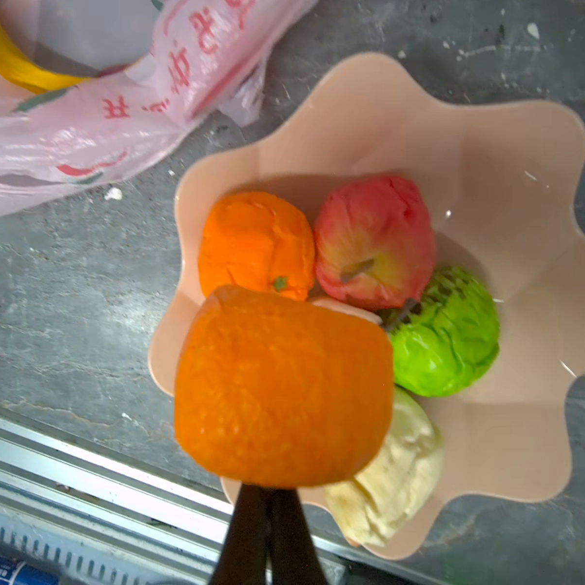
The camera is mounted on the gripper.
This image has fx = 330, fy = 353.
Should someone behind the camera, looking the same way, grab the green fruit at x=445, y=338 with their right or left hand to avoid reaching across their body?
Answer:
right
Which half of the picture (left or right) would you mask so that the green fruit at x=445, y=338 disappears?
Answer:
right
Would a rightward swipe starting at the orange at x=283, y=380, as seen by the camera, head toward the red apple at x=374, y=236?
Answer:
yes
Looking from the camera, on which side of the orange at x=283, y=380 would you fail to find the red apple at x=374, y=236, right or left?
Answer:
left
